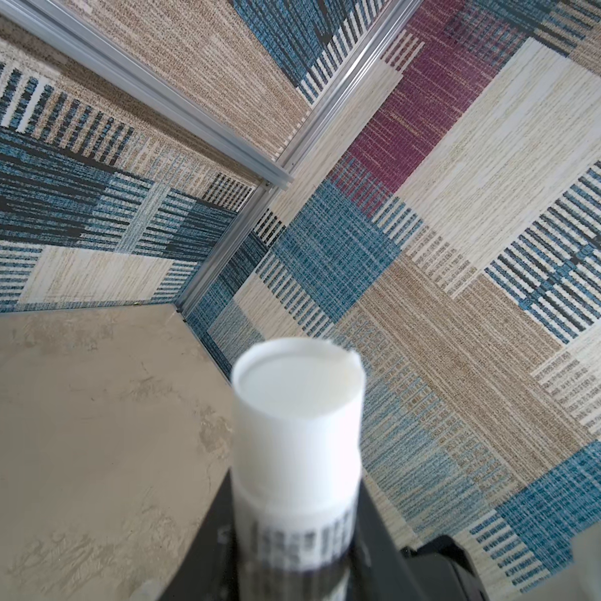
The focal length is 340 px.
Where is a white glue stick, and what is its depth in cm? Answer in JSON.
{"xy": [298, 416], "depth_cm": 5.2}
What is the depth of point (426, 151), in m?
0.61
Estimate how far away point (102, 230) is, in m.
0.55
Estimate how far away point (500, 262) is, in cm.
56.1
